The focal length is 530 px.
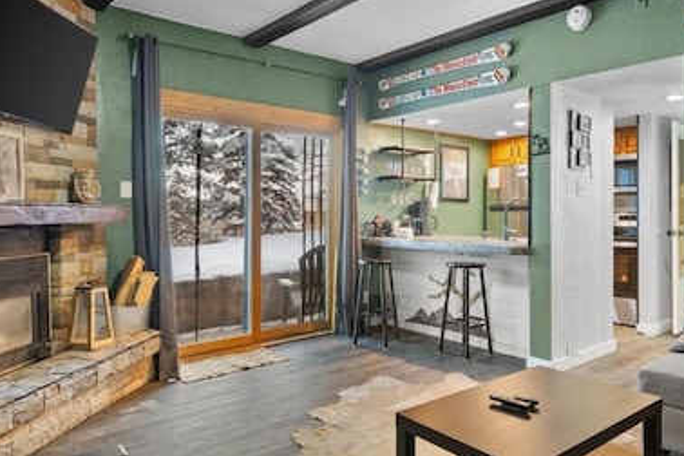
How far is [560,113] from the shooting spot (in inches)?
156

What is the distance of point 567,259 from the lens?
4.13m

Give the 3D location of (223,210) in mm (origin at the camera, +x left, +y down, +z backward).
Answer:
(1044, -162, -4886)

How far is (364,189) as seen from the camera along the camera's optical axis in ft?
19.0

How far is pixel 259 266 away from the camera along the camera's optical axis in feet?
16.4

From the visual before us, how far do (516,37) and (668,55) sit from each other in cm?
124

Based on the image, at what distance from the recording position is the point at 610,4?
3.47 meters

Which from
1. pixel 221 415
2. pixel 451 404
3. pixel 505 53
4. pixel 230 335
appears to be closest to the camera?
pixel 451 404

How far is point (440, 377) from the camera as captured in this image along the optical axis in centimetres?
399

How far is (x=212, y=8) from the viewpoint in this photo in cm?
413

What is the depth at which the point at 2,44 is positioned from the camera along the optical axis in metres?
3.05

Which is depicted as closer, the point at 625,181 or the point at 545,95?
the point at 545,95

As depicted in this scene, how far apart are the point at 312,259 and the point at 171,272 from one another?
5.33 ft

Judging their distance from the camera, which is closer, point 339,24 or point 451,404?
point 451,404

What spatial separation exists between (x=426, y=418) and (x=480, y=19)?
338 cm

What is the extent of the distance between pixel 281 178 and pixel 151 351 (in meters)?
2.00

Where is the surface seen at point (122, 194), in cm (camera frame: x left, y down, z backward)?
(167, -27, -425)

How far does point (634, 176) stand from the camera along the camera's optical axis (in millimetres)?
5308

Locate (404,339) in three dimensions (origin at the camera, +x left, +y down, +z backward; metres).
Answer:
(-0.63, 1.09, -5.22)

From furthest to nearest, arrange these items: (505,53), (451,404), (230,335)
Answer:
(230,335) → (505,53) → (451,404)

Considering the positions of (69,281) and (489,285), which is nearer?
(69,281)

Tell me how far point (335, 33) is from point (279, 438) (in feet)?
10.8

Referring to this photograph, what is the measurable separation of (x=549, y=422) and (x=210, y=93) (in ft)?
12.6
